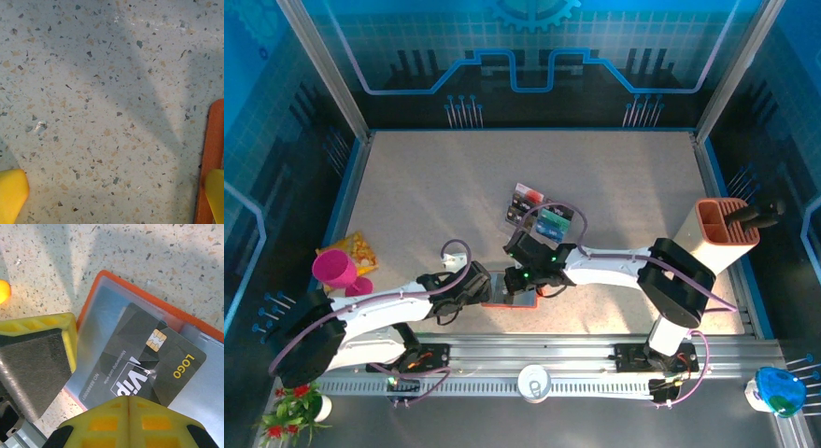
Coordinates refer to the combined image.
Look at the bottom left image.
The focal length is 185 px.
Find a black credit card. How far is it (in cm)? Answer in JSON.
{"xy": [163, 359], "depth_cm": 10.6}
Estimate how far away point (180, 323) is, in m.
0.10
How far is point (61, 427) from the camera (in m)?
0.06
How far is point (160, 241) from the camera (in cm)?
11.1
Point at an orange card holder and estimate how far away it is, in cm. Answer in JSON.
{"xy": [131, 288], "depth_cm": 12.1}
